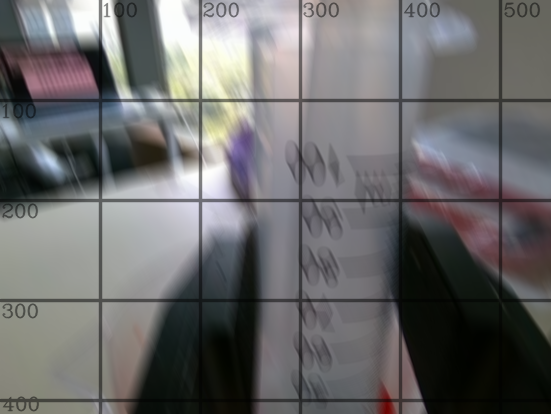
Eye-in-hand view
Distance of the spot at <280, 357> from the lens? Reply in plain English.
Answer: Seen from the camera, the spot at <280, 357> lies at a depth of 88 millimeters.
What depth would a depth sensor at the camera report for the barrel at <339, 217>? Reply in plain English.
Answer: The estimated depth of the barrel at <339, 217> from the camera is 72 millimeters.
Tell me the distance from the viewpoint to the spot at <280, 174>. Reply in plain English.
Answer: The camera is separated from the spot at <280, 174> by 74 millimeters.
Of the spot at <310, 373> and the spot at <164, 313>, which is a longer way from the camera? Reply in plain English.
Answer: Depth comparison of the spot at <310, 373> and the spot at <164, 313>: the farther is the spot at <310, 373>.
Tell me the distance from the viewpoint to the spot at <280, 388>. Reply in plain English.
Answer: Seen from the camera, the spot at <280, 388> lies at a depth of 90 millimeters.
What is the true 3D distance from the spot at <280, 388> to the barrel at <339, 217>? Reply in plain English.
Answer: Between the spot at <280, 388> and the barrel at <339, 217>, the distance is 47 millimeters.
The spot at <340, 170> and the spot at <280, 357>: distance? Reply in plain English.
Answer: The vector from the spot at <340, 170> to the spot at <280, 357> has a length of 47 millimeters.
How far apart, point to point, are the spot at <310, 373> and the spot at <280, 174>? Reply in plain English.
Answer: The direct distance between the spot at <310, 373> and the spot at <280, 174> works out to 46 millimeters.
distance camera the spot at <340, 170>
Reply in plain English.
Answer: The spot at <340, 170> is at a depth of 70 millimeters.
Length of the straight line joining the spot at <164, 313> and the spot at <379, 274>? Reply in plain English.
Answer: In the real scene, the spot at <164, 313> and the spot at <379, 274> are separated by 43 millimeters, point to point.
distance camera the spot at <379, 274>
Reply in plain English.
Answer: The spot at <379, 274> lies at roughly 78 millimeters from the camera.
